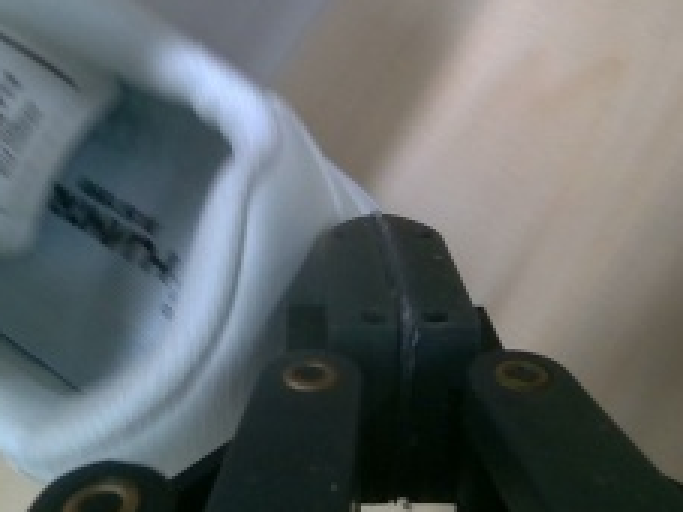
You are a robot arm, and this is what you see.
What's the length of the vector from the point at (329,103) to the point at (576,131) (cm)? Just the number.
7.2

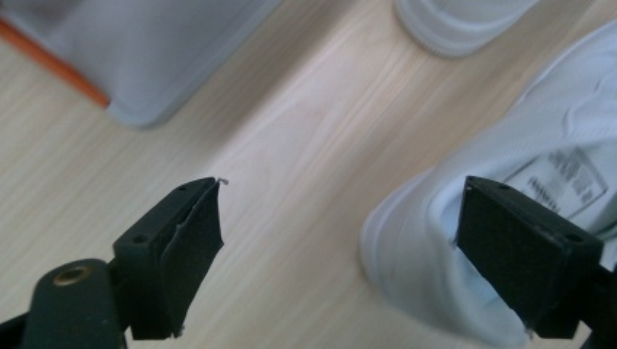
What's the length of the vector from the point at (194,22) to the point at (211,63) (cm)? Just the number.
3.2

